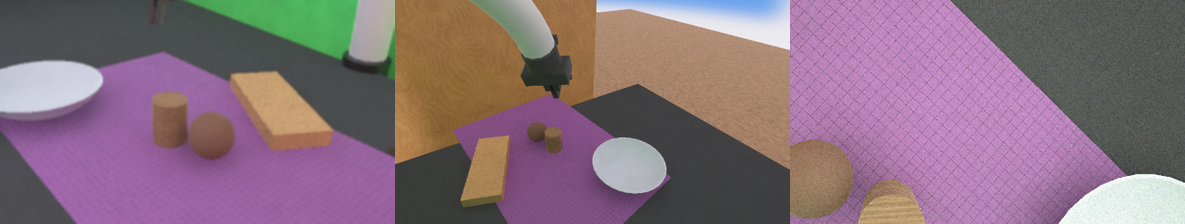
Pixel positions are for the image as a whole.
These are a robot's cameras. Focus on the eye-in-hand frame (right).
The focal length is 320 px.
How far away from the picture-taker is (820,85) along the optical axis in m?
0.234

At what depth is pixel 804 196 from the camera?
0.583 feet

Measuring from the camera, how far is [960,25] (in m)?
0.275

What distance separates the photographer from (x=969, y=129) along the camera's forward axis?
273 mm

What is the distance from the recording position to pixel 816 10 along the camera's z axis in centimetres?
23.6
